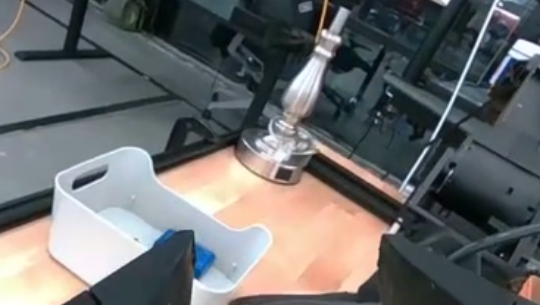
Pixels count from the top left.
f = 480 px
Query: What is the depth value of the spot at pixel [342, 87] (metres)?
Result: 4.03 m.
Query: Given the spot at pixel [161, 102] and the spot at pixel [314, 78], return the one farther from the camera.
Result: The spot at pixel [161, 102].
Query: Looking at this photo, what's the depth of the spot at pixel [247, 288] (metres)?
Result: 0.54 m.
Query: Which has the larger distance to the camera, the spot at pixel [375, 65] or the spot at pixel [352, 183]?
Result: The spot at pixel [375, 65].
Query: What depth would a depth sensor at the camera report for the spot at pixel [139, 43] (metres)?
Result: 3.94 m.
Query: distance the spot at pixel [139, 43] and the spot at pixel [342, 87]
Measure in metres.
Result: 1.73 m.
